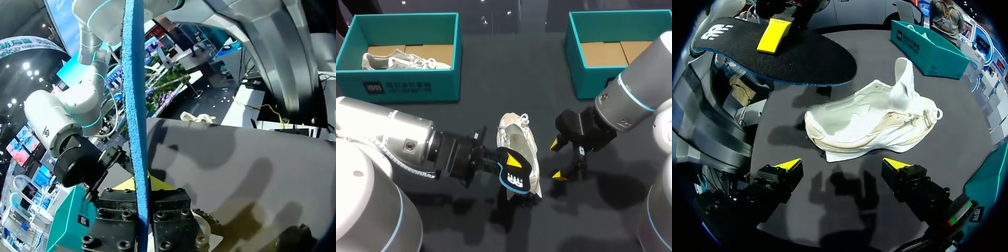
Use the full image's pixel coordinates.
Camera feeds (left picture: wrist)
<question>From the camera's point of view, is the insole at 132,103 more than 10 cm away? True or false?</question>
<answer>False.</answer>
<question>Could you estimate how far point 244,151 is from the camera?</question>
<answer>~27.5 cm.</answer>
<question>How far does the camera sit from point 152,16?</question>
<answer>~27.5 cm.</answer>
<question>Would you say point 176,123 sits under 100 cm away from the camera? True or false?</question>
<answer>True.</answer>
<question>Is point 197,172 set back farther from the camera than point 221,219? True or false?</question>
<answer>True.</answer>
